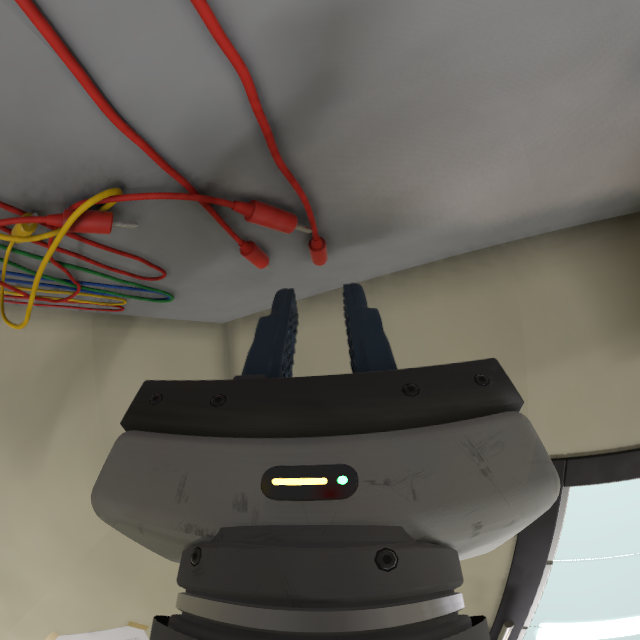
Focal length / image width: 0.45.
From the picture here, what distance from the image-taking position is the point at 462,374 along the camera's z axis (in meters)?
0.072

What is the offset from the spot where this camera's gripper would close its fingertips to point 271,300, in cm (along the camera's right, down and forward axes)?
(-6.5, -1.6, 22.0)

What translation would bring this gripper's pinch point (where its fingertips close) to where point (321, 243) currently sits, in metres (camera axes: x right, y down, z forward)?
(0.001, -0.043, 0.035)

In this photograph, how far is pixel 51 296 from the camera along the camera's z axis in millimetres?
252

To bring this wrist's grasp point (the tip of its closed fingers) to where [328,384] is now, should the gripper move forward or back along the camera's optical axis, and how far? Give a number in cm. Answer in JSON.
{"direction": "back", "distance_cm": 8.9}

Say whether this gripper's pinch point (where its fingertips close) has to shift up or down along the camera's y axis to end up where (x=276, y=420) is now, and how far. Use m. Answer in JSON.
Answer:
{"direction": "down", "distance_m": 0.034}

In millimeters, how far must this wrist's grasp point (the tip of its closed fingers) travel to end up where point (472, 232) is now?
137

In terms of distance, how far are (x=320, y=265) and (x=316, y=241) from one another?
0.126ft

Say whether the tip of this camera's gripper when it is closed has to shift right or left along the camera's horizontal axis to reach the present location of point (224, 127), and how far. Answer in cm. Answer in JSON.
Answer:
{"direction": "left", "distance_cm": 3.7}

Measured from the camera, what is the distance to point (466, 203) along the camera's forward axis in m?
0.157

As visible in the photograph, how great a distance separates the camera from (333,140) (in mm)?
107

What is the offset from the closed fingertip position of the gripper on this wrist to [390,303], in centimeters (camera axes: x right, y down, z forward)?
(7.9, -0.8, 15.7)

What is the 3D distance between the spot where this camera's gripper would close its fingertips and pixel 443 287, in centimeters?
17.2

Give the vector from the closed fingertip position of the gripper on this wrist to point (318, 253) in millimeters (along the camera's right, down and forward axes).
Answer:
(-1, -37, 40)

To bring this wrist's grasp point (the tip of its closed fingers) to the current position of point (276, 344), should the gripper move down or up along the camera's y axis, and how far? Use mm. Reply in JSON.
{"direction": "down", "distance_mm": 20}

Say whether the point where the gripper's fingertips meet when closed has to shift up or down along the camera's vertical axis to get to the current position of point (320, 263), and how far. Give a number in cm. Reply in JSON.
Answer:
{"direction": "up", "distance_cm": 3.4}

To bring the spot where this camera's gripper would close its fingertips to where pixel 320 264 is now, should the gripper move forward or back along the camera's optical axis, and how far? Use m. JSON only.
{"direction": "forward", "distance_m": 0.063}

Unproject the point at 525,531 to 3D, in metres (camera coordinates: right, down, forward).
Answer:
(0.201, 0.207, 0.179)
